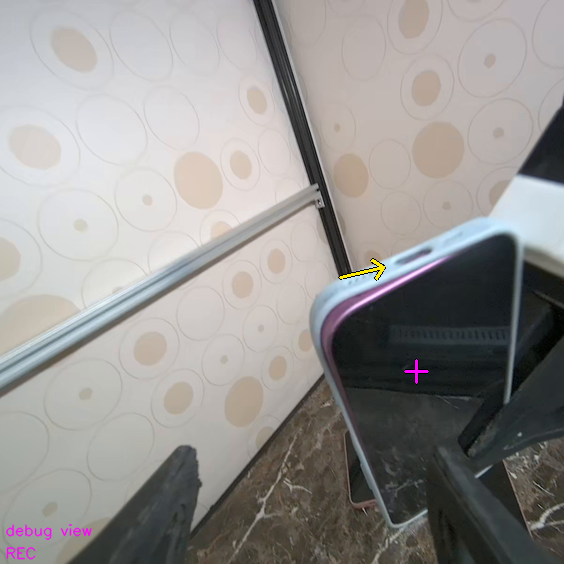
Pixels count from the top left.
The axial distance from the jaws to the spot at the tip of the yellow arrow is 28 millimetres.
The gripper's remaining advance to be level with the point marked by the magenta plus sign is 27 millimetres.
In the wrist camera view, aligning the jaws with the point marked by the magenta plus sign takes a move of 39 millimetres to the right and 10 millimetres up.
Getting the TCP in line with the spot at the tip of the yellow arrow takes 24 millimetres to the right and 47 millimetres up.
